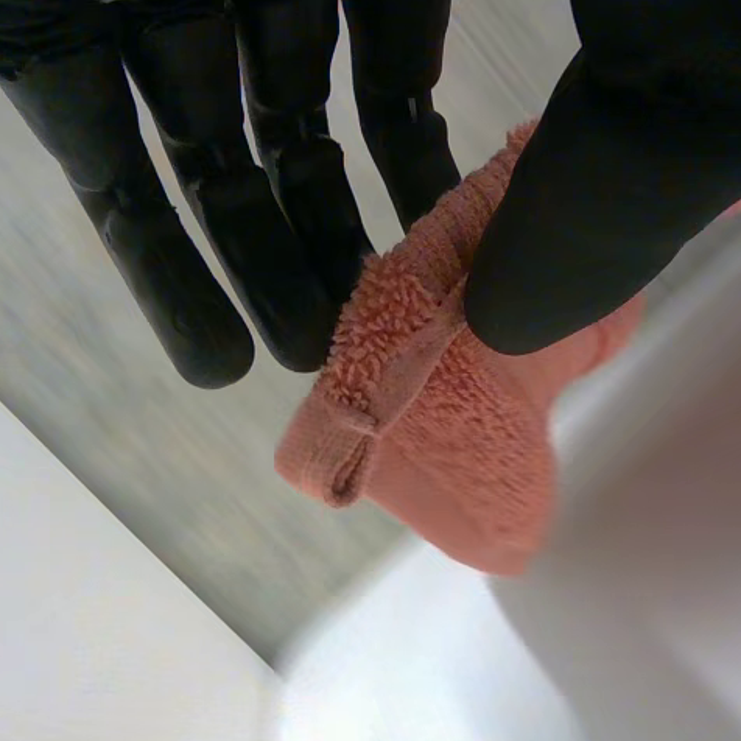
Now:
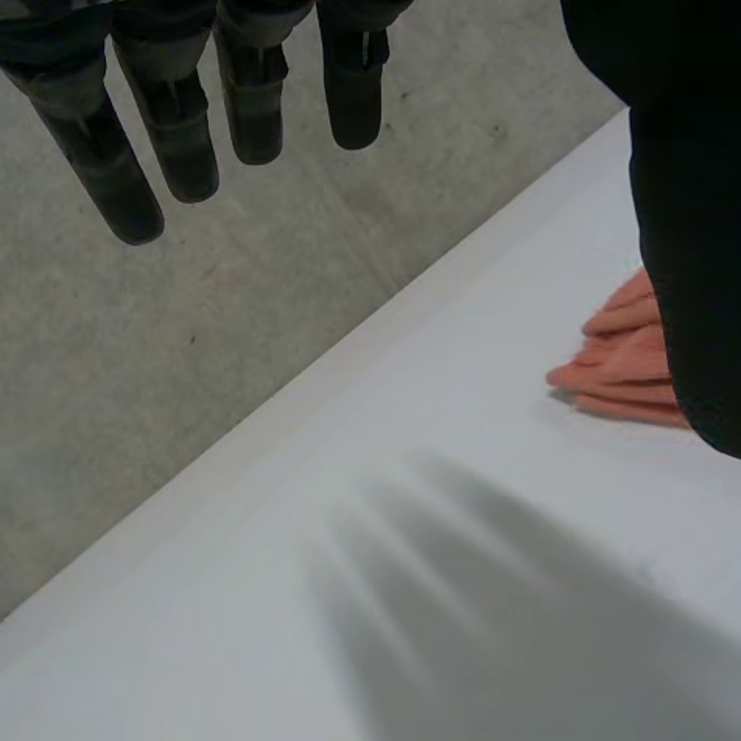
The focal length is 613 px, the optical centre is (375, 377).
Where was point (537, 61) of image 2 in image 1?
out of view
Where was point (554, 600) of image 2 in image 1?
out of view
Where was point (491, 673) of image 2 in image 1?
out of view
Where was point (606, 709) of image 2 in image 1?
out of view
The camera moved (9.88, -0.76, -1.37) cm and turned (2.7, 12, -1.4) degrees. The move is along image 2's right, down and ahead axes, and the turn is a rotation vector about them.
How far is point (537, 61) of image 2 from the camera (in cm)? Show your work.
In image 1: out of view, so can't triangulate
Depth by eye ≈ 71.6 cm
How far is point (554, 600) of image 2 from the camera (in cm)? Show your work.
In image 1: out of view, so can't triangulate
Depth by eye ≈ 19.6 cm
